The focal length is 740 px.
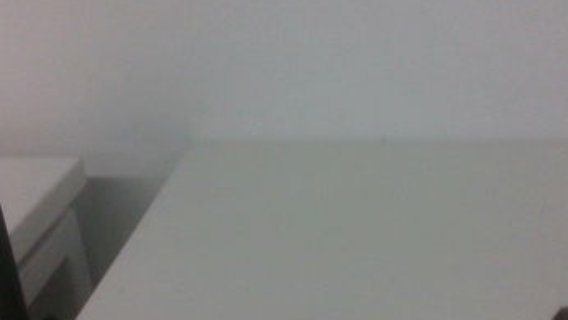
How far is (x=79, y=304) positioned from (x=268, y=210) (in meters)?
0.222

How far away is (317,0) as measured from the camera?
60.6 cm

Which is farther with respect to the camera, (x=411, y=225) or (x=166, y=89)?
(x=166, y=89)

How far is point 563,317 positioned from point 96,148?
24.71 inches

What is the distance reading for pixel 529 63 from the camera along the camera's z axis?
59.7cm

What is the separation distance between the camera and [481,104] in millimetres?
618

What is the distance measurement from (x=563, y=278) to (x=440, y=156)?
0.194 m

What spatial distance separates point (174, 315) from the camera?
1.420 ft

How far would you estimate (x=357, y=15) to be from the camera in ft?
1.987

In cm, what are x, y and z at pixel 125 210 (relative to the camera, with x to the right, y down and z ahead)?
(-15.2, 4.9, 72.1)

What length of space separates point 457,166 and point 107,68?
31.3 centimetres

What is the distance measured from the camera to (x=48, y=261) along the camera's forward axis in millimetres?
602

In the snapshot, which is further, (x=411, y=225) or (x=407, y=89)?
(x=407, y=89)

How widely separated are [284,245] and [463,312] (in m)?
0.135

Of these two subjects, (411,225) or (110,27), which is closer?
(411,225)

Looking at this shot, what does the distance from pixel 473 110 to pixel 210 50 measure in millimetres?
228

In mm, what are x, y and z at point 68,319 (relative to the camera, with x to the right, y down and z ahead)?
(-184, 136, 638)

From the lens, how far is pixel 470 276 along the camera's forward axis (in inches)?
17.54

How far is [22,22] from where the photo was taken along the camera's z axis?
654mm

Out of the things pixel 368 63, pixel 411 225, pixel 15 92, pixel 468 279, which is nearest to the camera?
pixel 468 279

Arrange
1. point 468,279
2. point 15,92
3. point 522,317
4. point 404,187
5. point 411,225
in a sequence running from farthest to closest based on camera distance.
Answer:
point 15,92
point 404,187
point 411,225
point 468,279
point 522,317

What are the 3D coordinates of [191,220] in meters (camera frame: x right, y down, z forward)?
(-0.068, 0.045, 0.545)

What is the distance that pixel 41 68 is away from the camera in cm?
67.0
